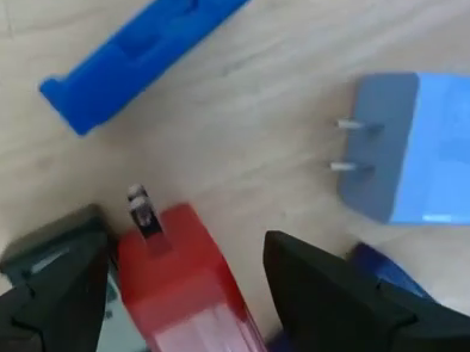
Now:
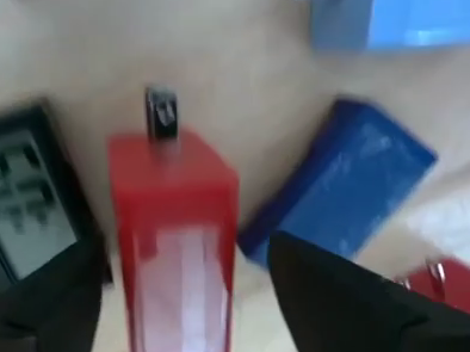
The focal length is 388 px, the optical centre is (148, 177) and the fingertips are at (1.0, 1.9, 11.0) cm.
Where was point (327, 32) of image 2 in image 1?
[356, 199]
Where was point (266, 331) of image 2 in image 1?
out of view
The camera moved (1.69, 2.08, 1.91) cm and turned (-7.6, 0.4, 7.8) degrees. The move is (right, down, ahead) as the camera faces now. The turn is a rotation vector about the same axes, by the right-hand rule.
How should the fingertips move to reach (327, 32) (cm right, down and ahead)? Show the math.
In image 1: (356, 199)
Lens distortion: small
With the camera's turn undone = (356, 199) rotated by (7.6, -0.4, -7.8) degrees = (351, 119)
Disparity in y = 119 - 32 = 87 px
Pixels from centre = 119 - 177 = -58 px
Depth = (focal length * move down - pixels from centre * move ahead) / disparity = (388 * 2.08 - (-58) * 1.91) / 87 = (807.04 - (-110.78)) / 87 = 917.82 / 87 = 10.5 cm
Right of the camera = (x - centre x) * depth / focal length = (327 - 148) * 10.5 / 388 = 4.8 cm
Down from the camera = (y - centre y) * depth / focal length = (32 - 177) * 10.5 / 388 = -3.9 cm
From the fingertips = (right, down, depth) - fingertips = (4.8, -3.9, 10.5) - (1.0, 1.9, 11.0) = (3.8, -5.8, -0.5) cm
Between the fingers? no
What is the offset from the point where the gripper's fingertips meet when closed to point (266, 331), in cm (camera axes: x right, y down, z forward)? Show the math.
In image 1: out of view, so can't triangulate
Estimated depth ≈ 16.2 cm
Right of the camera = (x - centre x) * depth / focal length = (266 - 148) * 16.2 / 388 = 4.9 cm
Down from the camera = (y - centre y) * depth / focal length = (331 - 177) * 16.2 / 388 = 6.4 cm
From the fingertips = (right, down, depth) - fingertips = (4.9, 6.4, 16.2) - (1.0, 1.9, 11.0) = (3.9, 4.5, 5.2) cm
Between the fingers? no
